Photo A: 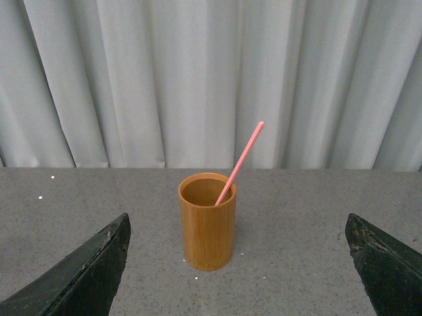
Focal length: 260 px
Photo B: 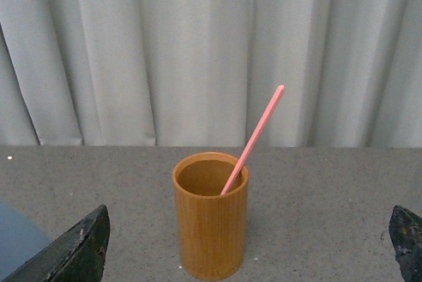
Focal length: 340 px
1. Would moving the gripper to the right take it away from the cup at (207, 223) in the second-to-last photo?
Yep
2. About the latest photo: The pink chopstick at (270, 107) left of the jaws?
Nope
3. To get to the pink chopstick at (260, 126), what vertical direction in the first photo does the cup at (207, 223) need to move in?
Up
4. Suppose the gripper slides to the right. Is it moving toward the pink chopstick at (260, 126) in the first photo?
Yep
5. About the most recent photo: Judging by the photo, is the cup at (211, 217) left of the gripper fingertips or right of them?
Left
